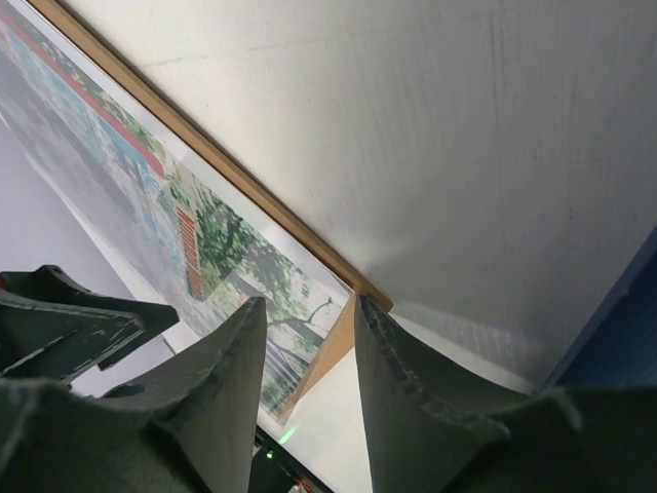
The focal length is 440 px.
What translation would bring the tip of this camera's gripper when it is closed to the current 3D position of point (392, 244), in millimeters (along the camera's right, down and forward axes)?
(24, -20, -22)

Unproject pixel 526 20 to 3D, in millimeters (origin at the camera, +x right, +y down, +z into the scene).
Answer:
(31, -35, 70)

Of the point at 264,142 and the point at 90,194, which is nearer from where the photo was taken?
the point at 264,142

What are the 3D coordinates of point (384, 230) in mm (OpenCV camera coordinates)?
(16, -4, 125)

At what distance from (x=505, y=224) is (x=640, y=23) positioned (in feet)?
0.142

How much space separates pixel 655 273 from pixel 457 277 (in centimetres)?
4.6

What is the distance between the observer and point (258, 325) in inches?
4.80

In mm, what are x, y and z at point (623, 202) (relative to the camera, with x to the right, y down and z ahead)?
(49, -7, 75)

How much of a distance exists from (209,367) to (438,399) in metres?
0.043

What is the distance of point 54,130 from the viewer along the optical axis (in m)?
0.322

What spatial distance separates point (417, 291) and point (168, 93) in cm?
11.6

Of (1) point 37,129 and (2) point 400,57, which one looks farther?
(1) point 37,129

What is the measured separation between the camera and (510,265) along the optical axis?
0.102 m

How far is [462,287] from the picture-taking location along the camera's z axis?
0.117 metres

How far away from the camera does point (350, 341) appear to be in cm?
18.5

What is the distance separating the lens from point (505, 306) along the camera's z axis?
0.363 ft

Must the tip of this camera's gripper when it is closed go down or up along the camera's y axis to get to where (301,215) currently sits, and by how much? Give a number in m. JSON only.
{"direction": "up", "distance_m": 0.030}

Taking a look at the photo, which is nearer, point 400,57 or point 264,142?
point 400,57

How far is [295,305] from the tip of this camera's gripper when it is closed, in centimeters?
4.7

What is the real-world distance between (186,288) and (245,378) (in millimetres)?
241

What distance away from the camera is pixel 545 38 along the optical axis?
6.9 cm

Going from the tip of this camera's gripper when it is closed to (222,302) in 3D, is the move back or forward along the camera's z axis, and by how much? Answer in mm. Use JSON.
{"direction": "forward", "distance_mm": 127}

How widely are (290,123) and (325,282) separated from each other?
60 mm

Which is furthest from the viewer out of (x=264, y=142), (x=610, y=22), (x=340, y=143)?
(x=264, y=142)

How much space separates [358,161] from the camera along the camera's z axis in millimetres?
115

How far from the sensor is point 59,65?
0.714 ft

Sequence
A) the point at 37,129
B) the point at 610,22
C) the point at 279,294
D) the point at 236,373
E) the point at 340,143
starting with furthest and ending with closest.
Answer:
the point at 37,129 → the point at 279,294 → the point at 340,143 → the point at 236,373 → the point at 610,22
